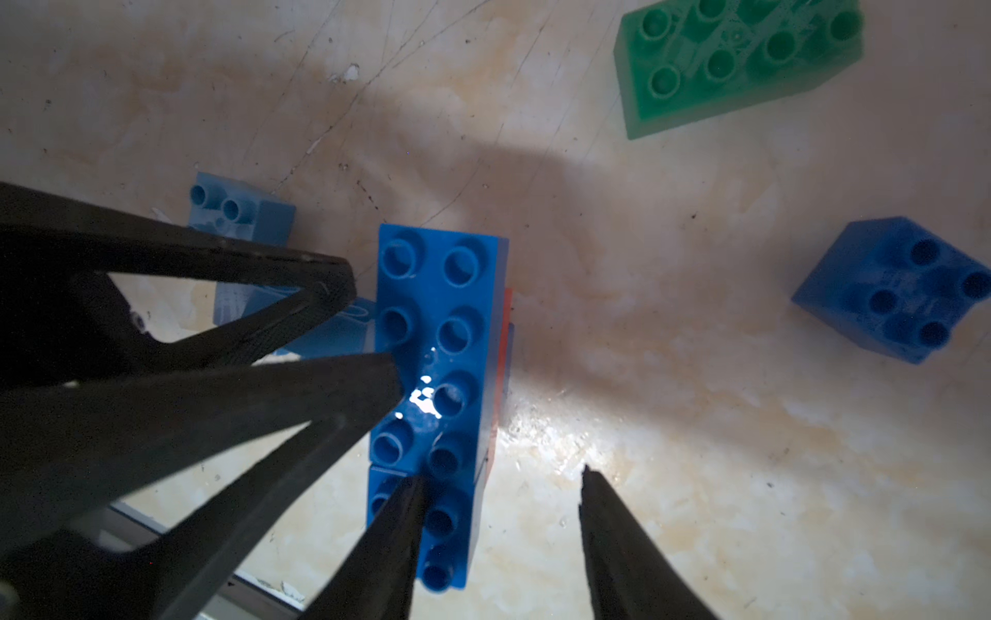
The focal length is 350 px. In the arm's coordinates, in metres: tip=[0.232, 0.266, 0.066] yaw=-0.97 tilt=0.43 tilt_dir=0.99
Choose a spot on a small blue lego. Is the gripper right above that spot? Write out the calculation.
Small blue lego: at (442, 272)
Where the gripper would land: (522, 420)
Gap right in the image ≈ -0.015 m
Gap up in the image ≈ 0.058 m
Image right, in the arm's axes = (cos(yaw), sin(yaw)) = (cos(-0.97), sin(-0.97)) = (0.565, -0.825)
Image up, in the arm's axes = (-sin(yaw), cos(yaw)) = (0.825, 0.565)
Move = gap right * image right + gap up * image up = -0.015 * (0.565, -0.825) + 0.058 * (0.825, 0.565) = (0.039, 0.045) m
New position = tip + move = (0.232, 0.266) + (0.039, 0.045) = (0.271, 0.311) m
Distance to move = sqrt(0.039^2 + 0.045^2) = 0.060 m
Lined up (within 0.02 m)? 0.060 >= 0.02, so no
